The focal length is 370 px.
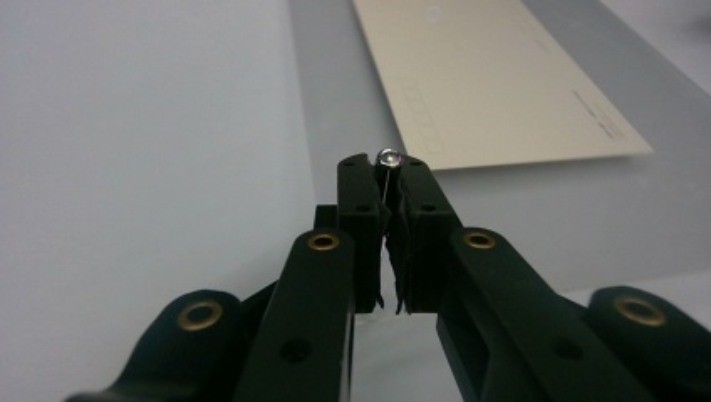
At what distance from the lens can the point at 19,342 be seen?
126mm

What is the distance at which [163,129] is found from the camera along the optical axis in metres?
0.190

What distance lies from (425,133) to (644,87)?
0.165 meters

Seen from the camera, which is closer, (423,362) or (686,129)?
(423,362)

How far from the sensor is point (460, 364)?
7.4cm

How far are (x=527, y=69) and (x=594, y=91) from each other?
0.045 metres

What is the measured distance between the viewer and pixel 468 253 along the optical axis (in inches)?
2.88

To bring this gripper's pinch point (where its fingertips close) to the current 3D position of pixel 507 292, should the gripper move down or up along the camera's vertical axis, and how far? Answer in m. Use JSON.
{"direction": "down", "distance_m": 0.020}

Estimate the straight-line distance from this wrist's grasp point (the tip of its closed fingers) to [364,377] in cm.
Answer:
7.0

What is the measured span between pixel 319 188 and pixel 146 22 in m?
0.185

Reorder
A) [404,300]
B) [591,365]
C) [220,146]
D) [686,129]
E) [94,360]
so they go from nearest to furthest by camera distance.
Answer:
[591,365]
[404,300]
[94,360]
[220,146]
[686,129]

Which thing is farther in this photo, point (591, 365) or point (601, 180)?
point (601, 180)

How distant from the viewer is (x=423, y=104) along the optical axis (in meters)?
0.216

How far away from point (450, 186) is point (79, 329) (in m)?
0.164

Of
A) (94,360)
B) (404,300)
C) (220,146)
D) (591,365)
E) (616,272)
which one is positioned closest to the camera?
(591,365)

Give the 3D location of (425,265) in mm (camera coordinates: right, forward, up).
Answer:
(17, 87, -15)

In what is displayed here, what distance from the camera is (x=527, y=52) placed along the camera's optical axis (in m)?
0.257

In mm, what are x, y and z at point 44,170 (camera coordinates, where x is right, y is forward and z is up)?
(-146, 169, 15)

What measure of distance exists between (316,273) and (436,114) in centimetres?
16.8

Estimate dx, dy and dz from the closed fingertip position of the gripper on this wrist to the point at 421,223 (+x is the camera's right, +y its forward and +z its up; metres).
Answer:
(0.010, -0.024, -0.010)

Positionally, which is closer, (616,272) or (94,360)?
(94,360)

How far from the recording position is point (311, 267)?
0.069m

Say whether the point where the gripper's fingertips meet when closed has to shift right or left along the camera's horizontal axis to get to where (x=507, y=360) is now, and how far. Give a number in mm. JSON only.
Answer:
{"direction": "right", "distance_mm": 18}

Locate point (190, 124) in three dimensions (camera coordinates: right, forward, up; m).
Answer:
(-0.088, 0.194, 0.041)

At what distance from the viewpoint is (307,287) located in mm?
64

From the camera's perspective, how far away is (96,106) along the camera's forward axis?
0.196 metres

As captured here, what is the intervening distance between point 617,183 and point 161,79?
26.2cm
